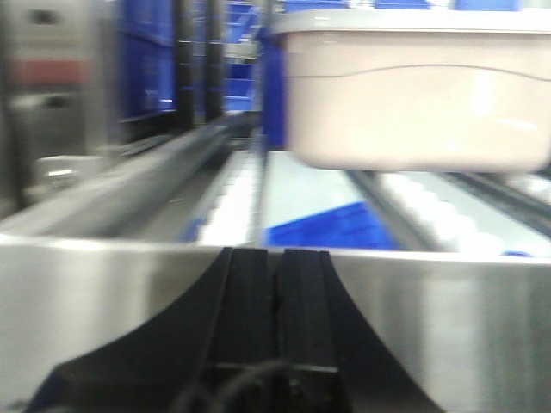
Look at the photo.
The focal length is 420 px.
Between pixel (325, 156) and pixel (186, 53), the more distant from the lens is pixel (186, 53).
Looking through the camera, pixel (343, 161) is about forty-four centimetres away.
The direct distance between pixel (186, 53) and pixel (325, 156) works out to sixty-seven centimetres.
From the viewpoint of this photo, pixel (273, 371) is seven centimetres away.
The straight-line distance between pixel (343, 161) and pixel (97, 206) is twenty-six centimetres.
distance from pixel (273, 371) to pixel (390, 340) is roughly twelve centimetres
